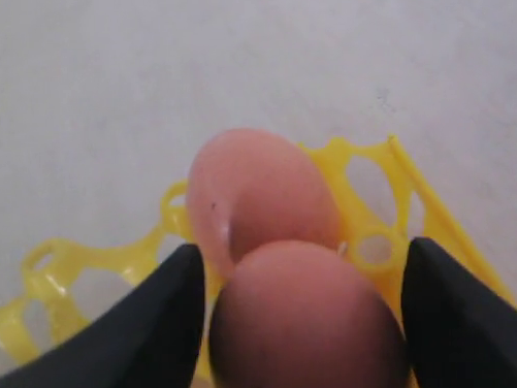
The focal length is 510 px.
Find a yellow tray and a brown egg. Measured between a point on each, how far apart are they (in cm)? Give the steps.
Yellow tray: pixel (396, 168), depth ≈ 20.6 cm
Brown egg: pixel (304, 336), depth ≈ 9.3 cm
Offset in the image plane ≈ 4.4 cm
Depth offset = 20.6 - 9.3 = 11.3 cm
Distance = √(offset in the image plane² + depth offset²) = √(4.4² + 11.3²) = 12.1 cm
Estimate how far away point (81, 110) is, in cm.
30.6
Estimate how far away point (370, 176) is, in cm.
20.8
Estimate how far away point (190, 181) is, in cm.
14.7
